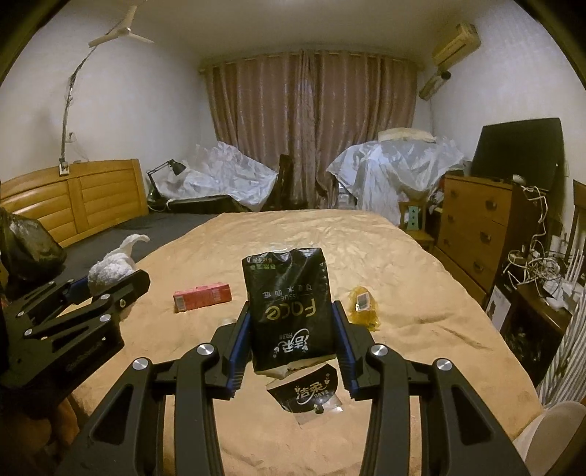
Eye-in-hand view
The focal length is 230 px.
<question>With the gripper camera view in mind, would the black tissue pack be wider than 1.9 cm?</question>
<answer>yep</answer>
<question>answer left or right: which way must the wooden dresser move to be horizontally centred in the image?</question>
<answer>left</answer>
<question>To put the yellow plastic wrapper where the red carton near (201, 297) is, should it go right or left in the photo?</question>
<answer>left</answer>
